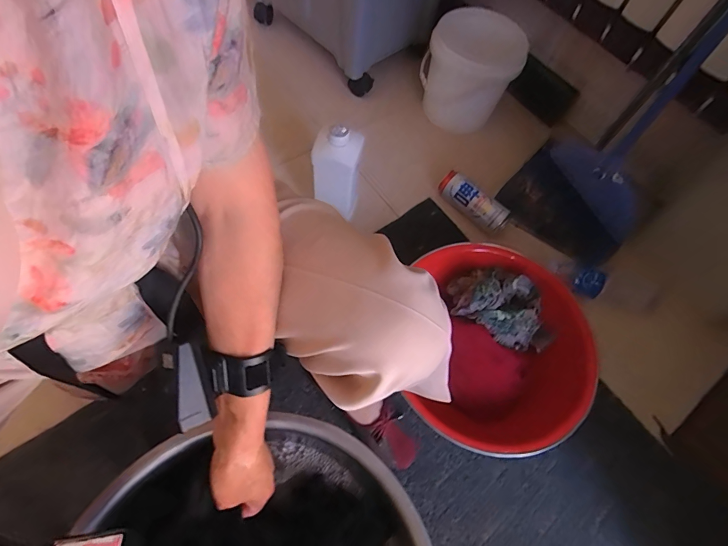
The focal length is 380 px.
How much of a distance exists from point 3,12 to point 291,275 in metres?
0.209

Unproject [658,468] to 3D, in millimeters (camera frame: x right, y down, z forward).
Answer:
(507, 337, 653)

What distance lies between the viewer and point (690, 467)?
65.4 cm

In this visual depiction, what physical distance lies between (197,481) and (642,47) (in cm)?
102.3

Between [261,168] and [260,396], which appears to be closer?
[261,168]

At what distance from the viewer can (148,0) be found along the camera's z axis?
0.488ft

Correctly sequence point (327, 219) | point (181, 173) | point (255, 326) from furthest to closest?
point (327, 219) → point (255, 326) → point (181, 173)

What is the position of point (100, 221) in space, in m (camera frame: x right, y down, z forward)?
(-0.129, -0.025, 0.185)

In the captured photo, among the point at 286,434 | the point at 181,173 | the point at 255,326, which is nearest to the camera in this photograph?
the point at 181,173

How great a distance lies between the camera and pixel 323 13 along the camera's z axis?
89.5 centimetres

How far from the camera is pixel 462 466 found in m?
0.641

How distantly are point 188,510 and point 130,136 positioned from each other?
1.252ft

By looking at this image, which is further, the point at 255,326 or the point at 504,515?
the point at 504,515

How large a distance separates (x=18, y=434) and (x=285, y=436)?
0.472 metres

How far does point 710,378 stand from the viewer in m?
0.731

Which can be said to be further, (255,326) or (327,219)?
(327,219)

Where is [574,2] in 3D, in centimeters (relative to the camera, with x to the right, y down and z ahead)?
(44.0, -56.5, 79.1)

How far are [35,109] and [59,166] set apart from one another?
23 mm

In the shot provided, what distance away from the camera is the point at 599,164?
73.6 cm

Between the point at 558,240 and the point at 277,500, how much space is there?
77.7cm

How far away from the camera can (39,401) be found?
24.60 inches

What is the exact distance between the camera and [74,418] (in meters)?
0.627

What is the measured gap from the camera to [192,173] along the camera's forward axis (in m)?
0.226
